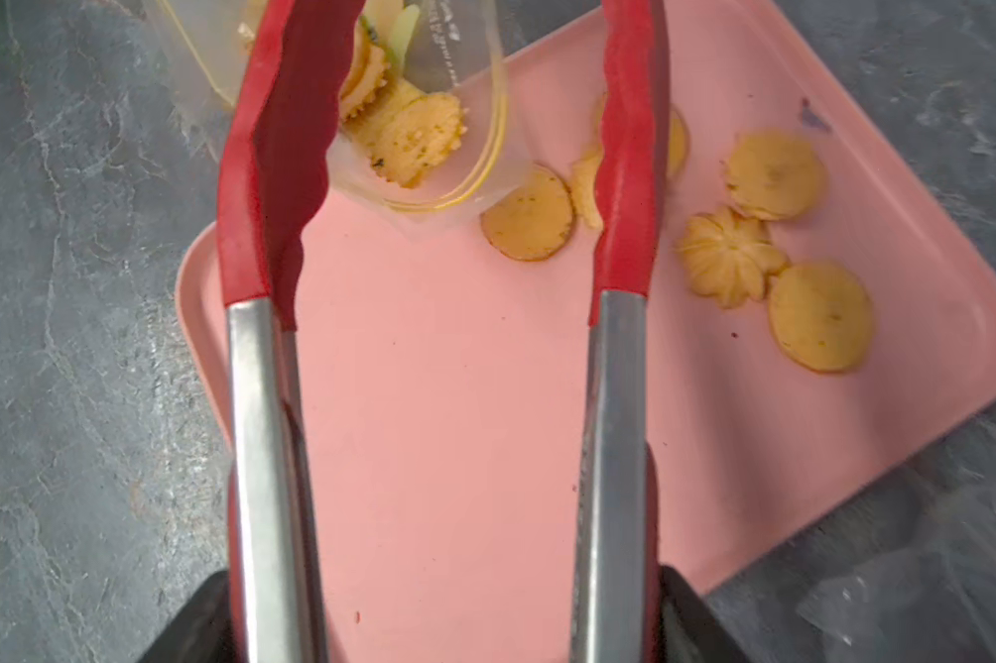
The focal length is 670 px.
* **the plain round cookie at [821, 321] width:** 0.042 m.
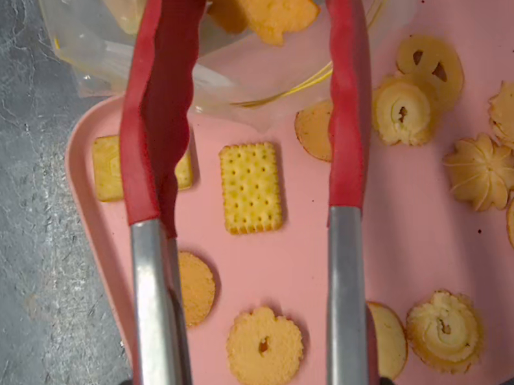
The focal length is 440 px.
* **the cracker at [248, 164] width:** 0.033 m.
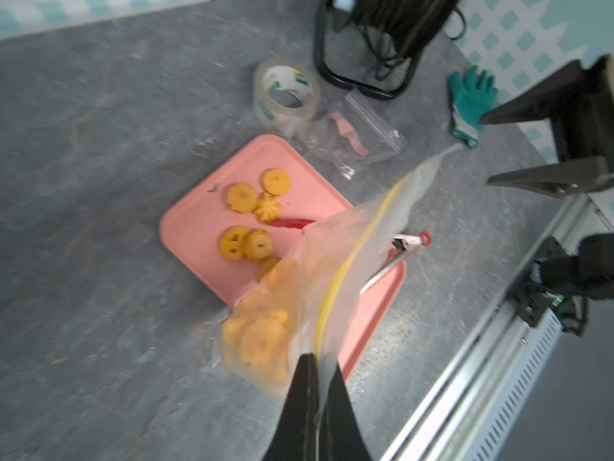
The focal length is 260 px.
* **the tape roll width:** 0.100 m.
